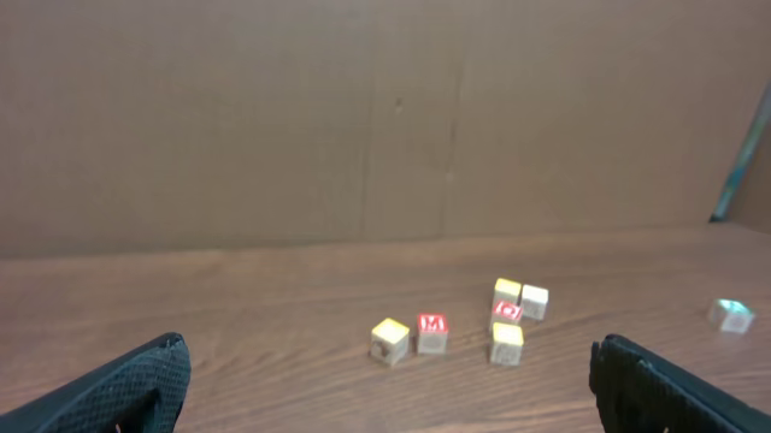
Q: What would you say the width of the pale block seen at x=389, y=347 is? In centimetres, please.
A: 4.4
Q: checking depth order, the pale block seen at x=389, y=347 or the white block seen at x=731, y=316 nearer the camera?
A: pale block
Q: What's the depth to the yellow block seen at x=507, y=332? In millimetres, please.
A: 425
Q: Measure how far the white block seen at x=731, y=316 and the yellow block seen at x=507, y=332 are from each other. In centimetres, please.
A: 31.7
